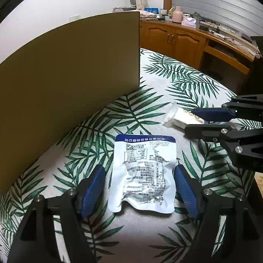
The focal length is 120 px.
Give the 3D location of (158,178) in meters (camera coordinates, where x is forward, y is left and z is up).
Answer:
(0.101, -0.023, -0.041)

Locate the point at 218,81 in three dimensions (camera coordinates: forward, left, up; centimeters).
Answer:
(112.3, -101.8, 61.1)

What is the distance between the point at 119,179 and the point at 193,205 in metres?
0.067

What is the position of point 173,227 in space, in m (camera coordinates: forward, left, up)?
(0.087, -0.037, -0.091)

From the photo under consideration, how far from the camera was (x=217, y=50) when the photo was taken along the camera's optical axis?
0.738 meters

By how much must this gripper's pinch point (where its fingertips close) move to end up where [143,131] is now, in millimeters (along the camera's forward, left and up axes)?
(20, -6, 39)

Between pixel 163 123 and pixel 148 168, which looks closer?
pixel 148 168

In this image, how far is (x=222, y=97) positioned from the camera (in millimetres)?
185

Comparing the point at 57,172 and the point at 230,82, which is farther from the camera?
the point at 230,82

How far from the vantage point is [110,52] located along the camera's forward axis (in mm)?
118

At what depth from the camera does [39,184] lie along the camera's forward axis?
0.375ft

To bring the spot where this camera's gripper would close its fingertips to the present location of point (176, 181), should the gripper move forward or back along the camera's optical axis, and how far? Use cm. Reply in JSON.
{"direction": "back", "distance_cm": 2.7}

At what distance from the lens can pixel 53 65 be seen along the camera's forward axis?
0.084 metres

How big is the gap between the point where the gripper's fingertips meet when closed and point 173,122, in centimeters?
6.8

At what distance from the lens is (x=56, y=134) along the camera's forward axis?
0.139 metres

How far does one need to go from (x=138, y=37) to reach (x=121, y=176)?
162 millimetres

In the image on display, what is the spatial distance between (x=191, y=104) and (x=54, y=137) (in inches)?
7.89

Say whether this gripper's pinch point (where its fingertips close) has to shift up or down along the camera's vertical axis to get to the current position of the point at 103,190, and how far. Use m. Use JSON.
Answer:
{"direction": "down", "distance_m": 0.021}

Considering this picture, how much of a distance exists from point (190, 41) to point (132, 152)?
1329 millimetres

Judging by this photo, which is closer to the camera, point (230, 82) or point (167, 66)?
point (167, 66)

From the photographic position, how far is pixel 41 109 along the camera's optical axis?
10.2 cm

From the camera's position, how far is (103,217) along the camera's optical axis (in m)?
0.097

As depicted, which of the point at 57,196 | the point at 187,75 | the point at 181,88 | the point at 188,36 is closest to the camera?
the point at 57,196

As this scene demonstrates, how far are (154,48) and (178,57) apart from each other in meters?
0.362

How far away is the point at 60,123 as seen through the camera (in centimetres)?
13.5

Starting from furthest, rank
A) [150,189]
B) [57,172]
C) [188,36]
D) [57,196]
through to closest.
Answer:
[188,36] → [57,172] → [150,189] → [57,196]

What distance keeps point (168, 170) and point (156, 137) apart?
3.9cm
